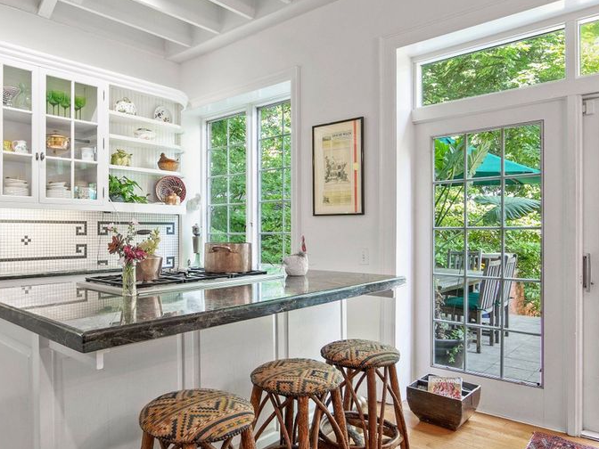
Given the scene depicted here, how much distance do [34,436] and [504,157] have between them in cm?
292

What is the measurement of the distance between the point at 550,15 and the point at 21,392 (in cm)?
328

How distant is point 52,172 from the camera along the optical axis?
3.51 metres

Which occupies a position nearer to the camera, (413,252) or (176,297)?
(176,297)

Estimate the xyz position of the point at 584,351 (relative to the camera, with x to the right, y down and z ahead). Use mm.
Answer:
(1579, 725, 2850)

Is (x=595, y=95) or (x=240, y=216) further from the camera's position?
(x=240, y=216)

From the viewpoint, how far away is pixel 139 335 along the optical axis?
1321 millimetres

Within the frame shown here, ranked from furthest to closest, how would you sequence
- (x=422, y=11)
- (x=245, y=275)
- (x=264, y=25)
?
1. (x=264, y=25)
2. (x=422, y=11)
3. (x=245, y=275)

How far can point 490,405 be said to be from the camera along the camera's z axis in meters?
3.14

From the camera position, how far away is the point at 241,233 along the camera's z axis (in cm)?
450

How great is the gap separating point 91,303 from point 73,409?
0.36 metres

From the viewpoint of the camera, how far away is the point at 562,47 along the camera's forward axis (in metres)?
2.94

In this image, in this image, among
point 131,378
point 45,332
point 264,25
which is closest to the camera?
point 45,332

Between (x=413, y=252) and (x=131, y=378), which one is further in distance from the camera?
(x=413, y=252)

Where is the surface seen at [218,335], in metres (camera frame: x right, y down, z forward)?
(-0.37, 0.49, 2.03)

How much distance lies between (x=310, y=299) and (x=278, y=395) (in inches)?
16.1

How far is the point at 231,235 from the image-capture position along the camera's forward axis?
457 cm

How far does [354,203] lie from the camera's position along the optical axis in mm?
3424

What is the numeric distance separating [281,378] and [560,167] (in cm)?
212

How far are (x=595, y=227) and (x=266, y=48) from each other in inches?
106

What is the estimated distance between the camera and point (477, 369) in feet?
10.5

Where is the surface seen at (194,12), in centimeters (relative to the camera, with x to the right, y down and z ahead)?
(-89, -174, 384)

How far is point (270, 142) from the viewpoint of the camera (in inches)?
172
